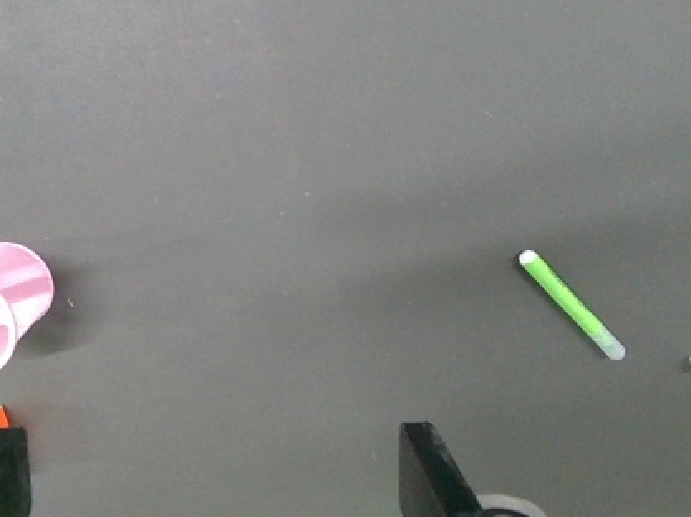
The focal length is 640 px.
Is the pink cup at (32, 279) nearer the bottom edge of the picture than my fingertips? no
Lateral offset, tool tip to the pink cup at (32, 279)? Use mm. 184 to the left
